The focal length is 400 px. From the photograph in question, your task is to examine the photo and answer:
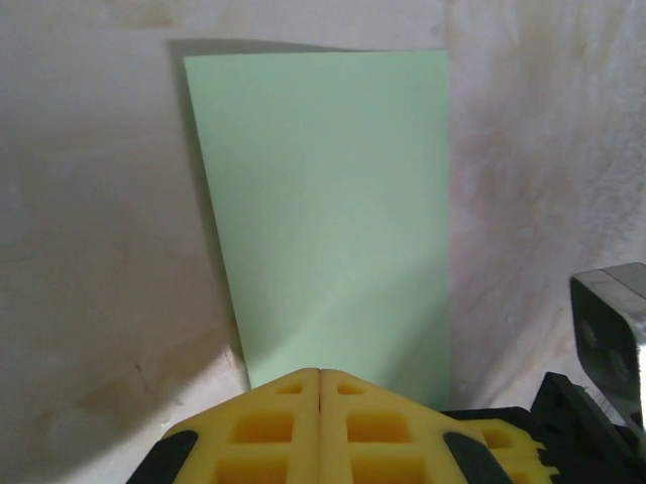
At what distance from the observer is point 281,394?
78 mm

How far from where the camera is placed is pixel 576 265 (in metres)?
0.291

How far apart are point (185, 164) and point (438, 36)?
0.098 metres

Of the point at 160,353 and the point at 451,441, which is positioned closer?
the point at 451,441

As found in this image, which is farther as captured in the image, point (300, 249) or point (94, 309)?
point (300, 249)

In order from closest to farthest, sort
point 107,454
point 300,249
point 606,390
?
1. point 107,454
2. point 300,249
3. point 606,390

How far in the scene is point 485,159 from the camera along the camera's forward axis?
0.168m

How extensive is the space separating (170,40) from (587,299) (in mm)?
150

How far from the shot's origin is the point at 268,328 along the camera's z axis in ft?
0.355

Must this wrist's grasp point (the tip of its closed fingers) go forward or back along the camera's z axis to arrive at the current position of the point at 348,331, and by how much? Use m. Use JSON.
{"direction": "forward", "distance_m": 0.037}

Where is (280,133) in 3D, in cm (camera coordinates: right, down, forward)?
(-0.9, -2.8, 9.8)

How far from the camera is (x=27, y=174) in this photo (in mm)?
66

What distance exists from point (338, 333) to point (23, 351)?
0.272 feet

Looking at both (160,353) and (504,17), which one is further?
(504,17)

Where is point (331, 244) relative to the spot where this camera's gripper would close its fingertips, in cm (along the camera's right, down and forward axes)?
(0.4, -3.5, 2.4)

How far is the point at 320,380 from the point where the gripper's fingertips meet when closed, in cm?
1.1

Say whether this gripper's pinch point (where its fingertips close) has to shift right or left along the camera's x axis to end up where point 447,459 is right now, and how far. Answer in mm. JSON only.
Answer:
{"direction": "right", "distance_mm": 18}

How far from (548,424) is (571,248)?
0.525ft

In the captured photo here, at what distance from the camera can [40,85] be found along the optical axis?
0.065 metres

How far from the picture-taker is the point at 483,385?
21.7 cm

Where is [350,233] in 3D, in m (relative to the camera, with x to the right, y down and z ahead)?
(0.010, -0.004, 0.122)

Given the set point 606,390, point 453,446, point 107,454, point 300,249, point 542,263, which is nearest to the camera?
point 453,446

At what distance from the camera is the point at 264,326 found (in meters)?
0.107

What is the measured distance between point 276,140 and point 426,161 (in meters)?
0.065

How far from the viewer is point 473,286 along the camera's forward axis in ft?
0.605

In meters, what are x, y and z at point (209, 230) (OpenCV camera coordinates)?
(-0.024, -0.003, 0.091)
